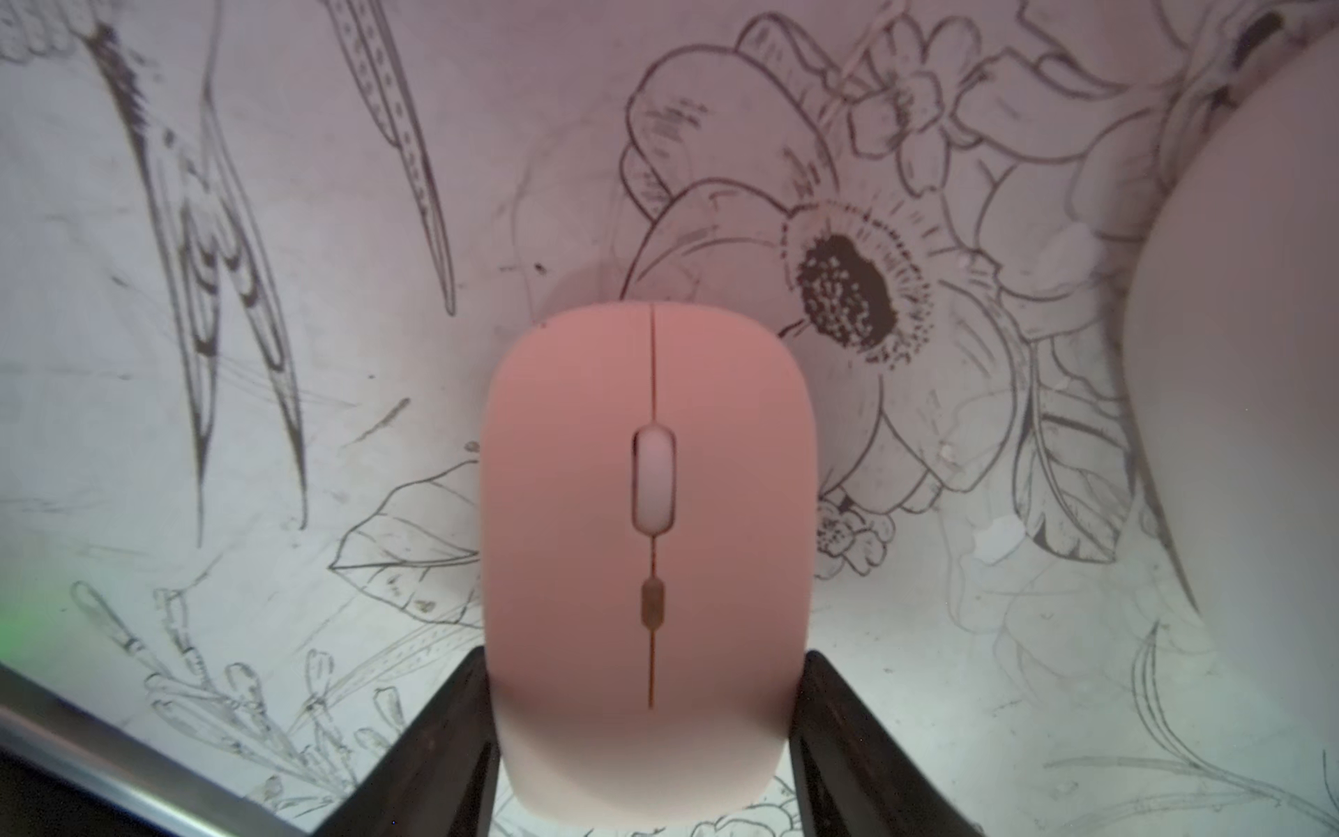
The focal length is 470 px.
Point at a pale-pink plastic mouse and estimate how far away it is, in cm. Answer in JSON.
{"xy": [588, 440], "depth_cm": 7.6}
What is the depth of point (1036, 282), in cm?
9.0
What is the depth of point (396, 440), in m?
0.09
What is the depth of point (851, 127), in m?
0.08
